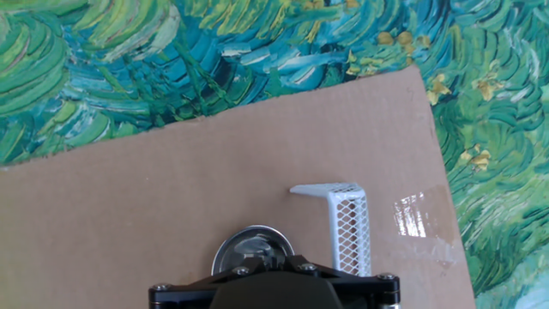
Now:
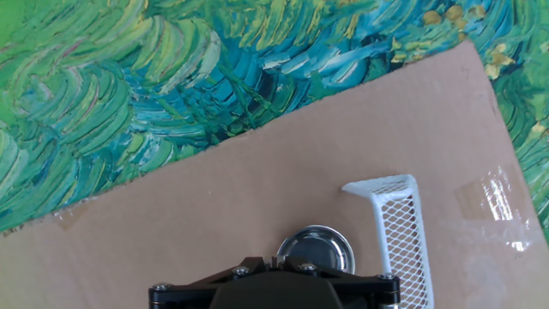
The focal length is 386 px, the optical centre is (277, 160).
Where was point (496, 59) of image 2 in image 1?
[436, 87]
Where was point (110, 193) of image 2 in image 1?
[25, 165]
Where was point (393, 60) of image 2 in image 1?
[347, 72]
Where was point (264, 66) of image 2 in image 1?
[223, 53]
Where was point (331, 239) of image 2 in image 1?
[274, 241]
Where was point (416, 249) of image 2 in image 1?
[354, 260]
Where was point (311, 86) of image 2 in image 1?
[269, 82]
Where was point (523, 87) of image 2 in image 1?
[456, 116]
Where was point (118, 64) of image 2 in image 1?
[58, 20]
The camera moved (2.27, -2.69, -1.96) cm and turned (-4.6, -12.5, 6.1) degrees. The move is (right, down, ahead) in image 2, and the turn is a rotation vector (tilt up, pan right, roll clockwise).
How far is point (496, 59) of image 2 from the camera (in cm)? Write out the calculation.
Match in image 1: (436, 87)
Lens distortion: small
With the camera's turn undone = (436, 87) rotated by (4.6, 12.5, -6.1) degrees = (539, 19)
Disparity in x = 539 - 496 = 43 px
Pixels from centre = 539 - 277 = 262 px
Depth = (focal length · move right - pixels from centre · move ahead) / disparity = (386 · 2.27 - 262 · (-1.96)) / 43 = (876.22 - (-513.52)) / 43 = 1389.74 / 43 = 32.3 cm
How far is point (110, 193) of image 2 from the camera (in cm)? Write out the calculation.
Match in image 1: (25, 165)
Lens distortion: small
With the camera's turn undone = (25, 165) rotated by (4.6, 12.5, -6.1) degrees = (132, 155)
Disparity in y = 155 - 193 = -38 px
Pixels from centre = 155 - 160 = -5 px
Depth = (focal length · move down - pixels from centre · move ahead) / disparity = (386 · (-2.69) - (-5) · (-1.96)) / (-38) = (-1038.34 - 9.8) / (-38) = -1048.14 / (-38) = 27.6 cm
